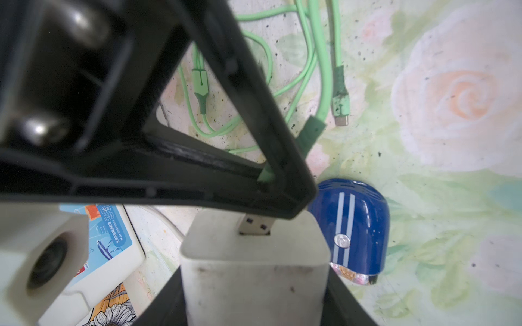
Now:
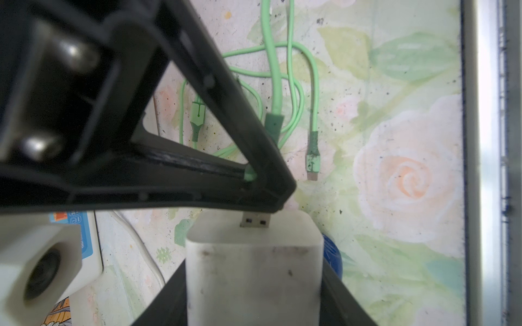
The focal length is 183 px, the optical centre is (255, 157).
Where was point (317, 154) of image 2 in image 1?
[345, 93]
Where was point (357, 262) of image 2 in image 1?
[404, 204]
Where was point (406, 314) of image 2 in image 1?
[466, 248]
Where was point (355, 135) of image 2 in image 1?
[391, 59]
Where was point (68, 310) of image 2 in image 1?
[125, 293]
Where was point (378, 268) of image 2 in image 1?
[429, 206]
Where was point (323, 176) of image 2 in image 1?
[354, 119]
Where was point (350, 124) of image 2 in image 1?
[382, 47]
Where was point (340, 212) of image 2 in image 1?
[379, 154]
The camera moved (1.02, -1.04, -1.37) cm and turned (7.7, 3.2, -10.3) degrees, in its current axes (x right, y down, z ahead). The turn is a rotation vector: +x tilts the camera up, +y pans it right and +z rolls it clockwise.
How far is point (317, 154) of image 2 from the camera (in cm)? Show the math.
Match in image 1: (345, 93)
Lens distortion: small
Corrected for the turn = (345, 93) rotated by (-7.7, -3.2, 10.3) degrees = (337, 136)
Parallax in x = 337 - 317 = 20 px
Pixels from centre = 337 - 255 = 82 px
Depth = (focal length * move right - pixels from centre * move ahead) / parallax = (183 * 1.02 - 82 * (-1.37)) / 20 = (186.66 - (-112.34)) / 20 = 299 / 20 = 14.9 cm
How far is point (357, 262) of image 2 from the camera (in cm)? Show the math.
Match in image 1: (404, 204)
Lens distortion: small, but non-square pixels can throw off triangulation
Depth by eye ≈ 14.6 cm
